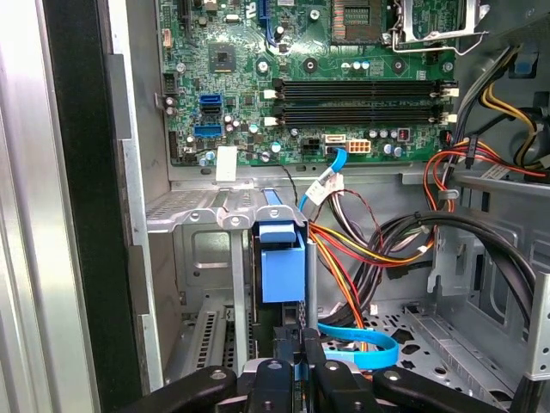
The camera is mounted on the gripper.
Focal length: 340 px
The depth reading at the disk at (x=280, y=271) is 16.1 centimeters.
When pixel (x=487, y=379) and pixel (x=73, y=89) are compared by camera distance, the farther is pixel (x=487, y=379).
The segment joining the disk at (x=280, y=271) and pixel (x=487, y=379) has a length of 19.1 centimeters.
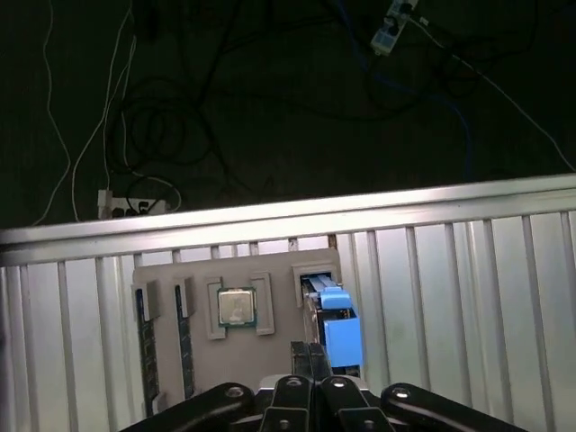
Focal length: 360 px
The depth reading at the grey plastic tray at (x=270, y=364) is 34.9 centimeters.
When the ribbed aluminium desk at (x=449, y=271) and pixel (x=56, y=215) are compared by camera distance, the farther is pixel (x=56, y=215).
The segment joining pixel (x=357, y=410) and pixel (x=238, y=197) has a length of 112.1 centimeters.
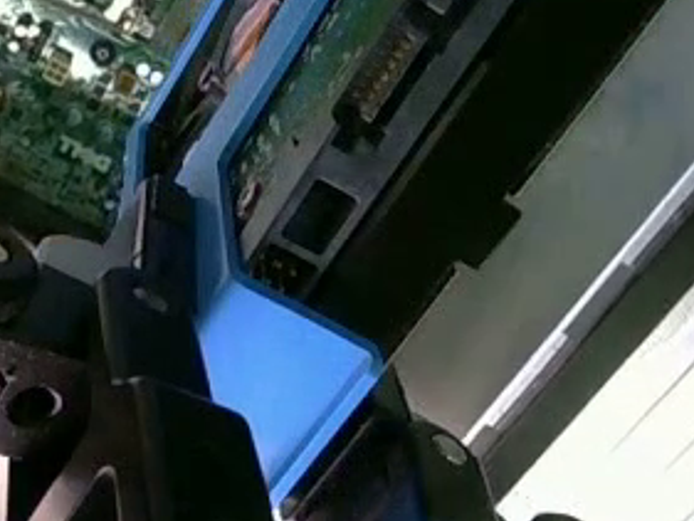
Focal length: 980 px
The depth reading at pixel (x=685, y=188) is 34.4 centimeters.
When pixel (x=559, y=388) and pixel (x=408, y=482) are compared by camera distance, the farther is pixel (x=559, y=388).
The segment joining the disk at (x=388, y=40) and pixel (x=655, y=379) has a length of 50.0 centimeters.
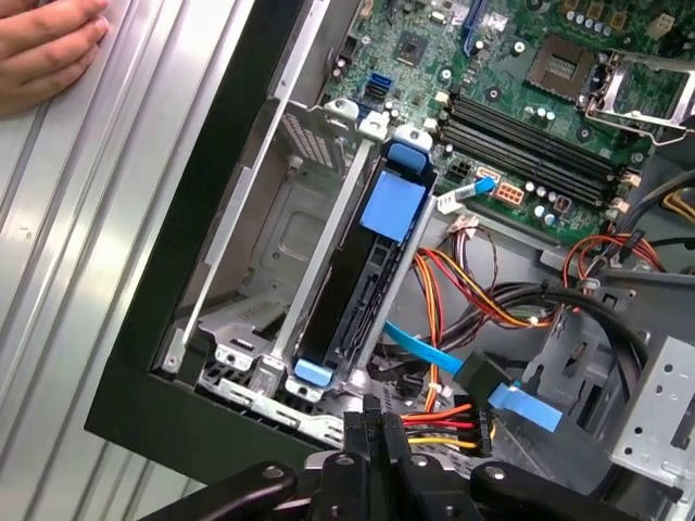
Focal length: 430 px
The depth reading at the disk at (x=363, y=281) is 19.6 centimeters.
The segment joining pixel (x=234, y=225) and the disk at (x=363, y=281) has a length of 6.2 centimeters.
